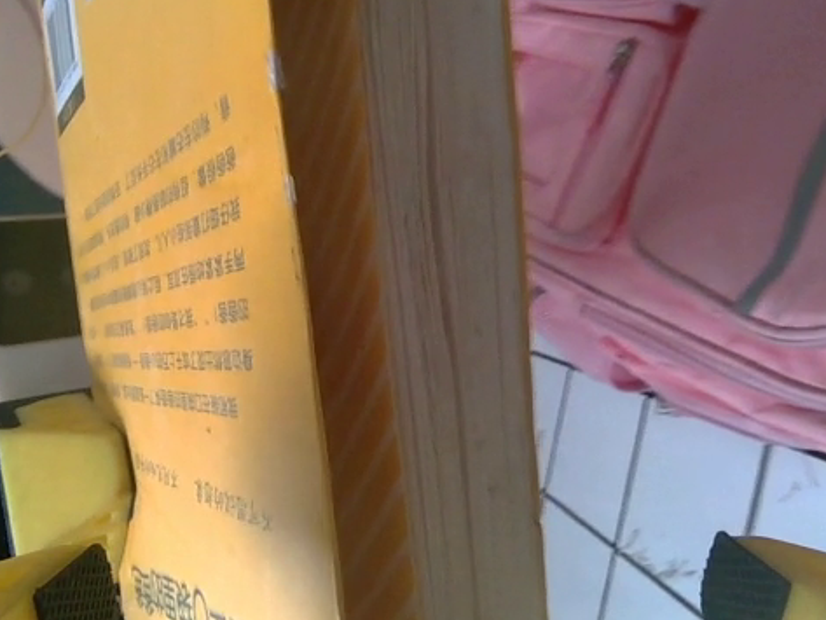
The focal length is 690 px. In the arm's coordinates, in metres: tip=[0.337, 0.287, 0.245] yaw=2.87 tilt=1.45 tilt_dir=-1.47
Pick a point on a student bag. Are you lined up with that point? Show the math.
Student bag: at (743, 126)
Where the gripper would land if it went straight down: (407, 578)
Error right in the image ≈ -0.015 m (measured parallel to the ground, though from here the point appears right of the landing spot)
Error up in the image ≈ 0.200 m
Image right, in the arm's axes = (cos(yaw), sin(yaw)) = (cos(2.87), sin(2.87)) = (-0.963, 0.268)
Image up, in the arm's axes = (-sin(yaw), cos(yaw)) = (-0.268, -0.963)
Move = error right × image right + error up × image up = -0.015 × (-0.963, 0.268) + 0.200 × (-0.268, -0.963) = (-0.039, -0.197) m
Goal = tip + move = (0.337, 0.287) + (-0.039, -0.197) = (0.298, 0.090) m
Distance to move = √((-0.039)² + (-0.197)²) = 0.201 m
Lined up (within 0.02 m)? 0.201 ≥ 0.02, so no
